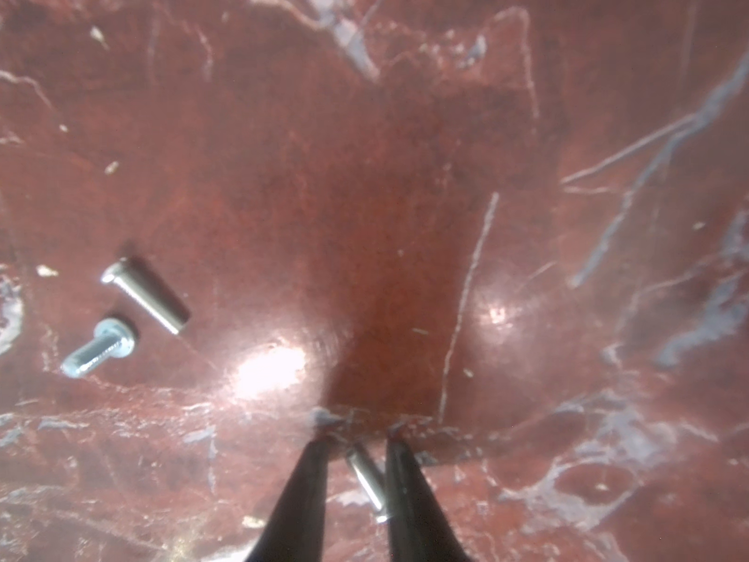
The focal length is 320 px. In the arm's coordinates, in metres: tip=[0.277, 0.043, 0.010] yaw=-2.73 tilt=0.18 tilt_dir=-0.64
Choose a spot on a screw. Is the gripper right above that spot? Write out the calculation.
Screw: at (113, 342)
Going straight down, the gripper lands at: (357, 448)
Gap right in the image: about -0.068 m
Gap up in the image: about 0.034 m
Image right, in the arm's axes = (cos(yaw), sin(yaw)) = (cos(-2.73), sin(-2.73)) = (-0.916, -0.400)
Image up, in the arm's axes = (-sin(yaw), cos(yaw)) = (0.400, -0.916)
Move = gap right * image right + gap up * image up = -0.068 * (-0.916, -0.400) + 0.034 * (0.400, -0.916) = (0.076, -0.004) m
New position = tip + move = (0.277, 0.043) + (0.076, -0.004) = (0.353, 0.039) m
Length of the move = sqrt(0.076^2 + (-0.004)^2) = 0.076 m
Lined up (within 0.02 m)? 0.076 >= 0.02, so no
